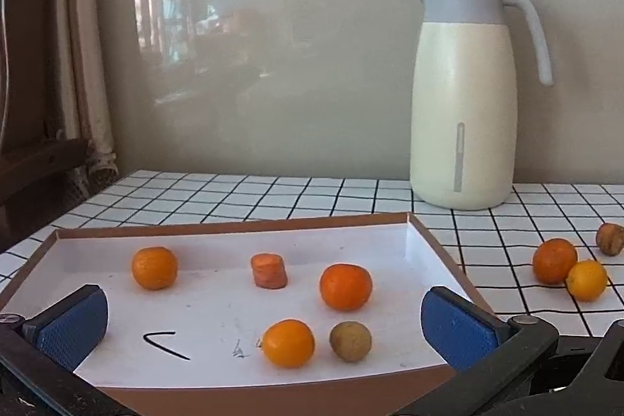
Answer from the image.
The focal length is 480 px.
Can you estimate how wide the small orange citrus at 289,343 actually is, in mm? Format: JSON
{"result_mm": 34}
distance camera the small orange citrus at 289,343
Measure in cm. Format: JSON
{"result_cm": 28.8}
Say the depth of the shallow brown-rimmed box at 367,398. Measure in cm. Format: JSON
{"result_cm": 22.3}
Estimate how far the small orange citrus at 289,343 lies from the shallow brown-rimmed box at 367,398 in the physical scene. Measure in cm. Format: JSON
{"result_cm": 7.5}
